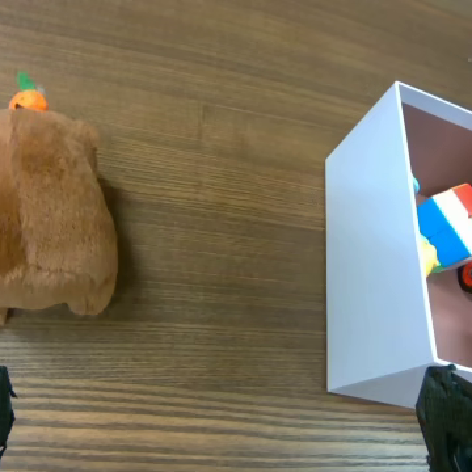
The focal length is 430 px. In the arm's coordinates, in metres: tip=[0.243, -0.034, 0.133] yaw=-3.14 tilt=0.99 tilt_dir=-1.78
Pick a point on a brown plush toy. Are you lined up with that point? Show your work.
Brown plush toy: at (25, 241)
Going straight down, the gripper lands at: (125, 431)
Error right in the picture: about -0.058 m
Error up in the picture: about 0.063 m
Picture right, in the arm's axes = (cos(yaw), sin(yaw)) = (cos(-3.14), sin(-3.14)) = (-1.000, -0.002)
Picture up, in the arm's axes = (-sin(yaw), cos(yaw)) = (0.002, -1.000)
Move = error right * picture right + error up * picture up = -0.058 * (-1.000, -0.002) + 0.063 * (0.002, -1.000) = (0.058, -0.063) m
Target = tip + move = (0.243, -0.034) + (0.058, -0.063) = (0.301, -0.097) m
Distance to move = sqrt(0.058^2 + (-0.063)^2) = 0.086 m
Lined up (within 0.02 m)? 0.086 >= 0.02, so no
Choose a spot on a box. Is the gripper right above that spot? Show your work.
Box: at (409, 325)
Going straight down, the gripper lands at: (125, 431)
Error right in the picture: about 0.122 m
Error up in the picture: about 0.046 m
Picture right, in the arm's axes = (cos(yaw), sin(yaw)) = (cos(-3.14), sin(-3.14)) = (-1.000, -0.002)
Picture up, in the arm's axes = (-sin(yaw), cos(yaw)) = (0.002, -1.000)
Move = error right * picture right + error up * picture up = 0.122 * (-1.000, -0.002) + 0.046 * (0.002, -1.000) = (-0.122, -0.046) m
Target = tip + move = (0.243, -0.034) + (-0.122, -0.046) = (0.121, -0.080) m
Distance to move = sqrt((-0.122)^2 + (-0.046)^2) = 0.130 m
Lined up (within 0.02 m)? 0.130 >= 0.02, so no
